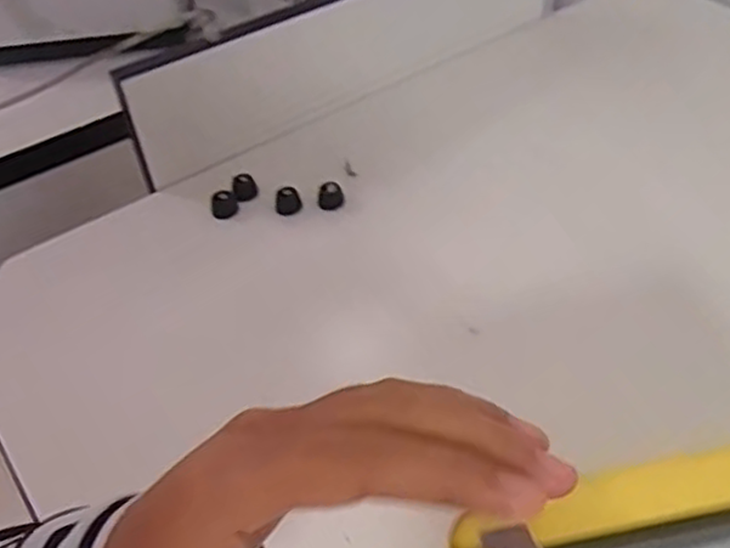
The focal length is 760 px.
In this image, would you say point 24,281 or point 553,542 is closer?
point 553,542

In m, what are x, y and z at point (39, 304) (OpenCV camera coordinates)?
(-0.229, 0.022, 0.551)

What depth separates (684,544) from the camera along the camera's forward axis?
0.177 meters

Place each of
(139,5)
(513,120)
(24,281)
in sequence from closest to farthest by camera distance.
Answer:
(24,281) → (513,120) → (139,5)

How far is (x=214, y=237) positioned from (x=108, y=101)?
6.66 inches

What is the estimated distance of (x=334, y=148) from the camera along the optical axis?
2.136 ft

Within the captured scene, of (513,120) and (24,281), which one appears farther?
(513,120)

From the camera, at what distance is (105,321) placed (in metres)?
0.568

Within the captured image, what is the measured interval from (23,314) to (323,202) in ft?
0.744

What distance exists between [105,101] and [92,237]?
142 mm

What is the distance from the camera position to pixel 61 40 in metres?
0.698

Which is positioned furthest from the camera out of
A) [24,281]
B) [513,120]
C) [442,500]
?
[513,120]

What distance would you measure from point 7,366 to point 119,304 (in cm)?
9.2

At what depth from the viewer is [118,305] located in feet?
1.849

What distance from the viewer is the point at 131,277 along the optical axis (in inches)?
21.79

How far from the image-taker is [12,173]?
0.619m

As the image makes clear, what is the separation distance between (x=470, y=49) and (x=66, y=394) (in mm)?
441

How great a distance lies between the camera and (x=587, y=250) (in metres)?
0.549

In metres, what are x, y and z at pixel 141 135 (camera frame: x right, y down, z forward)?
(-0.156, -0.097, 0.545)

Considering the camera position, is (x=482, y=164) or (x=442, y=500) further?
(x=482, y=164)

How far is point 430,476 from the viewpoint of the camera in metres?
0.168

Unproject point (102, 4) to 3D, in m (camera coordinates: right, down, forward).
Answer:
(-0.233, -0.241, 0.696)
